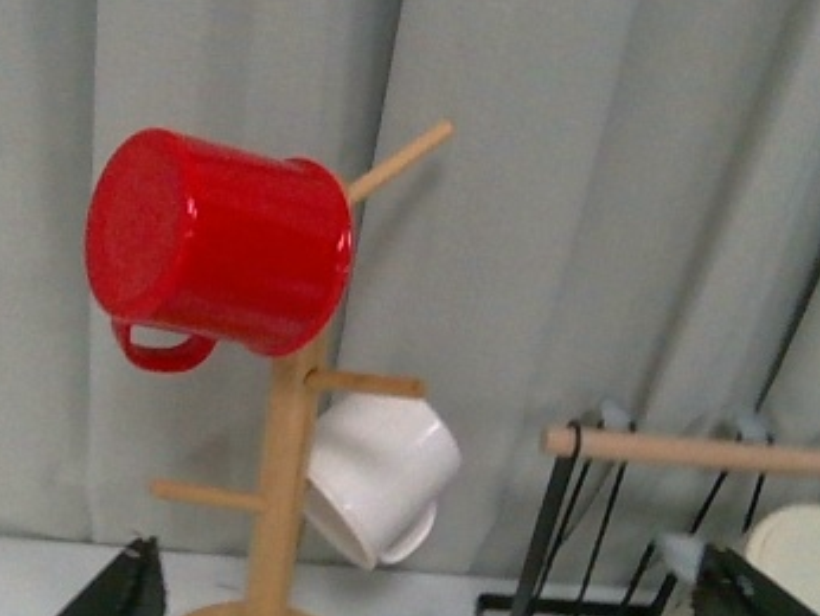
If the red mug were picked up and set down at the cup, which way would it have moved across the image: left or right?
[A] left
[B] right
B

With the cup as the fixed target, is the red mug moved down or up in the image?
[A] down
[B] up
A

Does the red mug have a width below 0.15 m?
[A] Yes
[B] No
A

